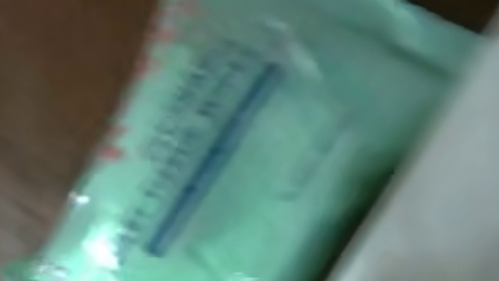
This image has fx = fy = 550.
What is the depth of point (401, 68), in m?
0.12
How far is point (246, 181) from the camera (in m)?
0.12
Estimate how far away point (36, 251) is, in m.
0.20
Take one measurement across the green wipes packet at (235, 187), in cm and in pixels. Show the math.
Real size ≈ 6.1 cm
Endpoints: (119, 115), (334, 249)
Size in the image = √((334 − 119)² + (249 − 115)²) = 253 px
